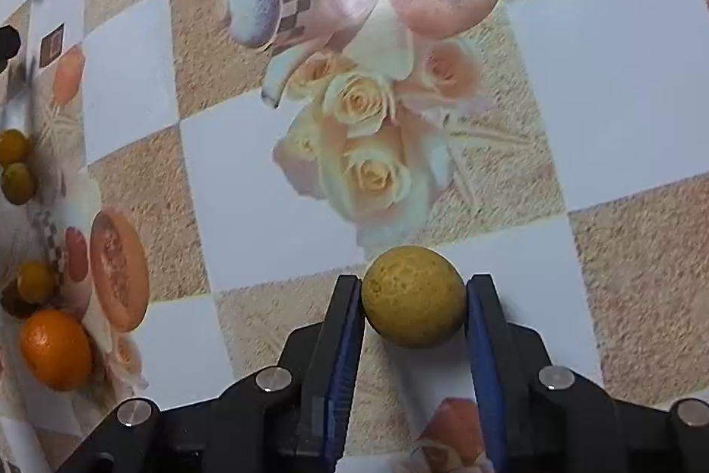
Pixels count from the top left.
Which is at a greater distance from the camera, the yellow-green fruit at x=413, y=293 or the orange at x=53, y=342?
The orange.
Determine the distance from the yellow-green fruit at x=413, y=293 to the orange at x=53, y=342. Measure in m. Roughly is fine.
0.17 meters.
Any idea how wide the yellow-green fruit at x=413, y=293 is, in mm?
25 millimeters.
